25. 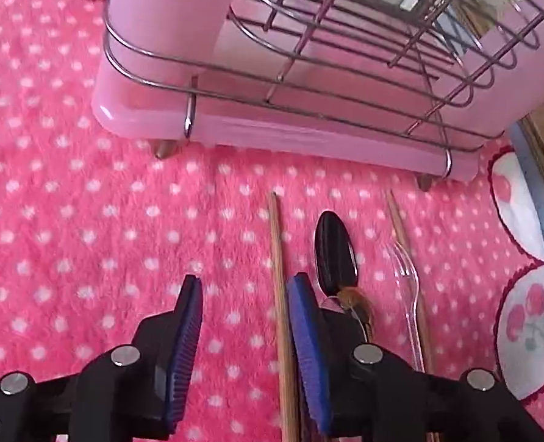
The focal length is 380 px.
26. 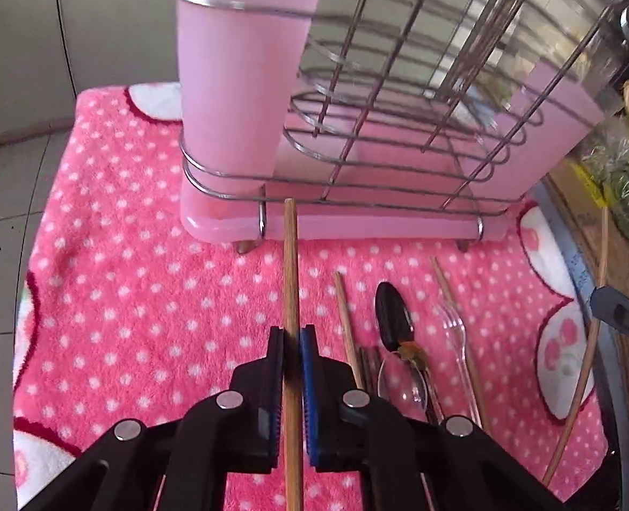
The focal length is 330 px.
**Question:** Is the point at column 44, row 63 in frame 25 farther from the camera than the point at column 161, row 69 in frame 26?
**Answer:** No

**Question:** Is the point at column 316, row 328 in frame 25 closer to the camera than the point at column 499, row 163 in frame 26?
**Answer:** Yes

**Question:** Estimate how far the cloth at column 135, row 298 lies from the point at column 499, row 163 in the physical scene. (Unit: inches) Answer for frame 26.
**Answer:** ~10.7 inches

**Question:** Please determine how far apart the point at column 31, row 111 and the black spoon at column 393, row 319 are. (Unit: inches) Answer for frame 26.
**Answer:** ~43.2 inches

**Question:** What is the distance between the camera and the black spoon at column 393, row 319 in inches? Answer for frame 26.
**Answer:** ~8.5 inches

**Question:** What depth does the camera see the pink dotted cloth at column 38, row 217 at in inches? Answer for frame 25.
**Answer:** ~6.3 inches

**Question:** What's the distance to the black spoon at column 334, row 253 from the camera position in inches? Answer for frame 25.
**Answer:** ~8.0 inches

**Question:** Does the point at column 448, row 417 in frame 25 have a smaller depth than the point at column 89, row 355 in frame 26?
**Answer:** Yes

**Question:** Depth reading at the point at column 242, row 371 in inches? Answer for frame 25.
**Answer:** ~6.9 inches

